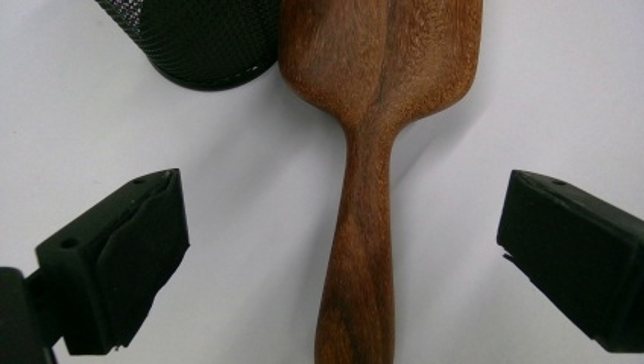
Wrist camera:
Query: Please compute the straight-line distance between the cup at 202,37 and the brush handle at 362,251. No need to be exact. Tell me briefly.
Result: roughly 11 centimeters
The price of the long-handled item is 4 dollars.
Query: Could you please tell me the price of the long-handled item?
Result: 4 dollars
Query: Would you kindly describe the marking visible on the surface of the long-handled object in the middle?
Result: It shows a natural wood grain with darker streaks.
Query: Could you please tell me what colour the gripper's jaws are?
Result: Black
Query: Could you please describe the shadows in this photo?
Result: The shadows on the surface are soft and faint.
